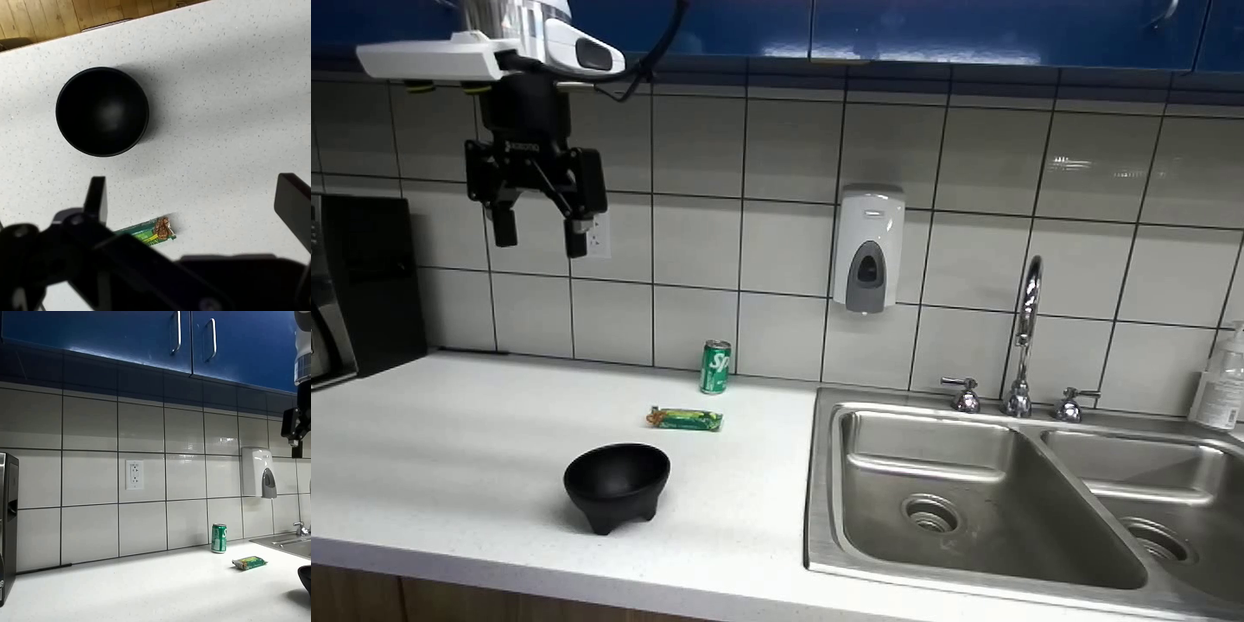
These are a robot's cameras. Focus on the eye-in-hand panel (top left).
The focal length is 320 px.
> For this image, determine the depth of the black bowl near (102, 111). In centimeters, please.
~46.9 centimeters
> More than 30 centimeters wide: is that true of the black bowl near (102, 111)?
No
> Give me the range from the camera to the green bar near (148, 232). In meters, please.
~0.558 meters
